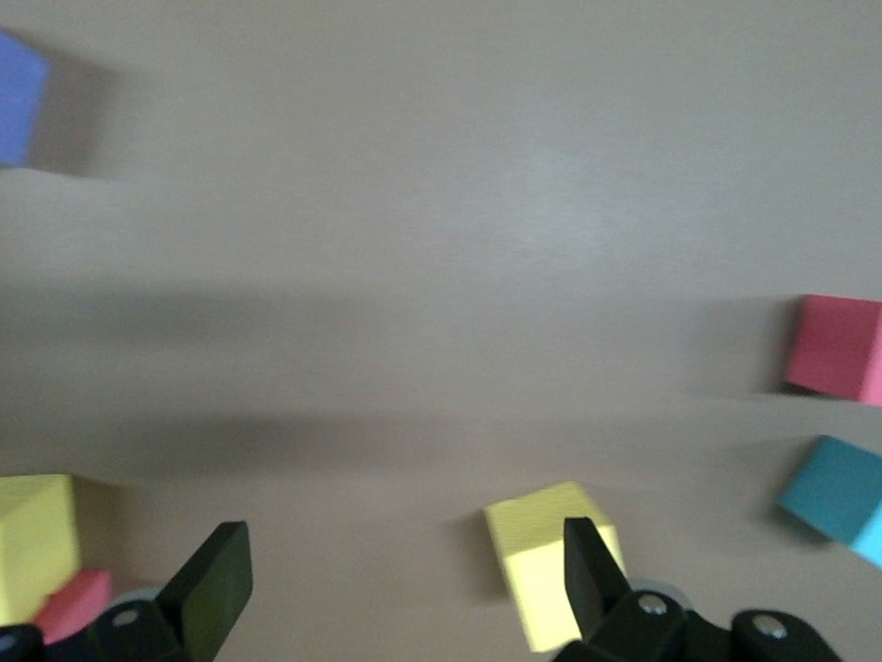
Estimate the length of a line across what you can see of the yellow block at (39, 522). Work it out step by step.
Actual size ~ 7.1 cm
Endpoints: (39, 476), (39, 608)
Size in the image = 608 - 476 = 132 px
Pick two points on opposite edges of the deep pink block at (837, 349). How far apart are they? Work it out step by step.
Actual size ~ 5.9 cm
Endpoints: (833, 395), (843, 299)
Size in the image = sqrt((843 - 833)**2 + (395 - 299)**2) = 97 px
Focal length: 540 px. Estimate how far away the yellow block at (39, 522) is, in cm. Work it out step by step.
Depth = focal length * actual size / size in the image = 540 * 7.1 / 132 = 29.0 cm
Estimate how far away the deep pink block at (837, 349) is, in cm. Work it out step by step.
Depth = focal length * actual size / size in the image = 540 * 5.9 / 97 = 32.8 cm
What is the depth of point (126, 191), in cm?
29.6
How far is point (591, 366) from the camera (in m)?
0.340
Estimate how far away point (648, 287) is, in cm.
33.7
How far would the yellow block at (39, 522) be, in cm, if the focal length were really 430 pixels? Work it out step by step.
Depth = focal length * actual size / size in the image = 430 * 7.1 / 132 = 23.1 cm
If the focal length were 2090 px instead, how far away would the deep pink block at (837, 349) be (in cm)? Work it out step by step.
Depth = focal length * actual size / size in the image = 2090 * 5.9 / 97 = 127.1 cm
